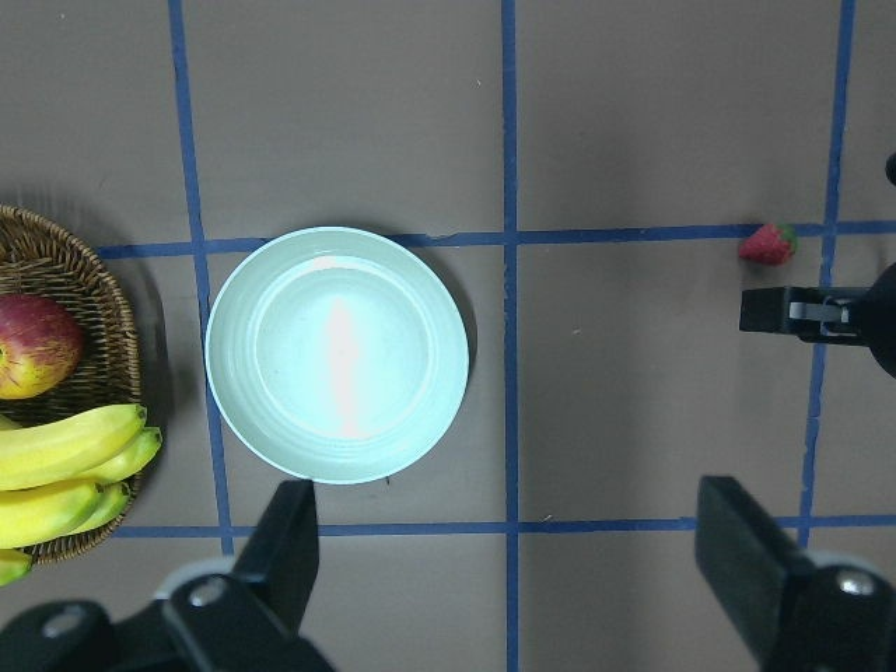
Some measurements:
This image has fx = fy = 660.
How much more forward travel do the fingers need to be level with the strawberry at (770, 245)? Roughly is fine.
33 cm.
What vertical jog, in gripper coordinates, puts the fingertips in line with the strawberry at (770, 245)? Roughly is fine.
4 cm up.
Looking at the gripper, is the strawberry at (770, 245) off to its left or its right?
Right.
